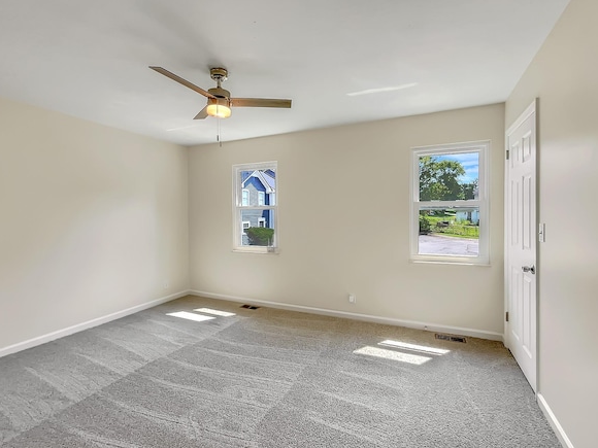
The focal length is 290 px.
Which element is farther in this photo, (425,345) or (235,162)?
(235,162)

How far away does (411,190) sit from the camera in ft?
11.1

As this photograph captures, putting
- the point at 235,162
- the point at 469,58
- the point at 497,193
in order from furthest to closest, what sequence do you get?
the point at 235,162, the point at 497,193, the point at 469,58

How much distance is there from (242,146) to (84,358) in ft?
10.6

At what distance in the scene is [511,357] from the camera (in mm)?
2650

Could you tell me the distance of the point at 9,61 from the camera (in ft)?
7.29

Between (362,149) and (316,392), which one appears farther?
(362,149)

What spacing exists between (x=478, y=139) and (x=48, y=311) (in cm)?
506

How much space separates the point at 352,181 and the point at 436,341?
207 cm

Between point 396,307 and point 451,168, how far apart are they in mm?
1769

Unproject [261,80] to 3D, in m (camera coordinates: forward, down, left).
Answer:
(2.51, -1.24, 0.32)

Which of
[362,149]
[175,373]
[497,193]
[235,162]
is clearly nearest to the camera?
[175,373]

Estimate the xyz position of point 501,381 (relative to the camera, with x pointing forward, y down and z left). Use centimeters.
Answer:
(229, 129, -165)

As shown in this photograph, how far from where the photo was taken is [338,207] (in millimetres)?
3775

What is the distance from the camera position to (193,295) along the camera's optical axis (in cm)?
495

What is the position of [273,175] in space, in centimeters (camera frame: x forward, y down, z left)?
(436, -73, 37)

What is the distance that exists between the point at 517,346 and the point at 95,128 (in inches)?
204

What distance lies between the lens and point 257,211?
454 centimetres

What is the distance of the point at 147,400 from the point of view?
2170mm

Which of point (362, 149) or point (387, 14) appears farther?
point (362, 149)

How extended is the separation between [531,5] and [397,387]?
2.67 m

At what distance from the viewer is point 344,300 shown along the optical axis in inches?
149

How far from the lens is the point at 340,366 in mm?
2609
